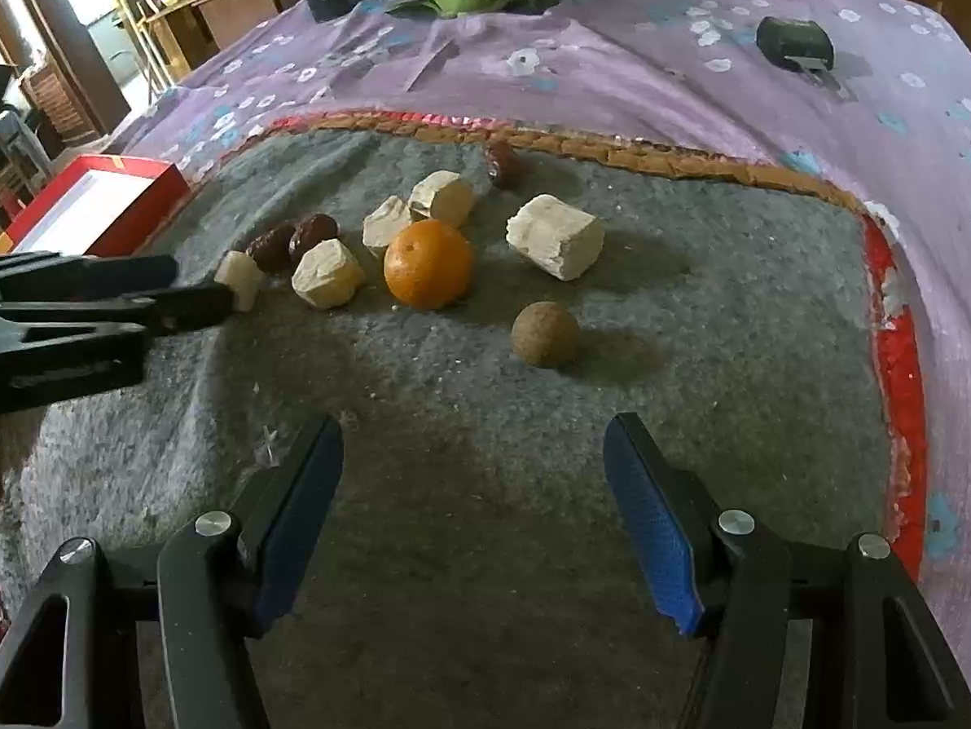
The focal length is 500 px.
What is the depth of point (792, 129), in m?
0.226
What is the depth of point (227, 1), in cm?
138.3
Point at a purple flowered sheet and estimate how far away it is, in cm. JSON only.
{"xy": [870, 136], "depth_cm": 20.8}
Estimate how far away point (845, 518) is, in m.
0.107
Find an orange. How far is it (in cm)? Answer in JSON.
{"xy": [431, 258], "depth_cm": 17.9}
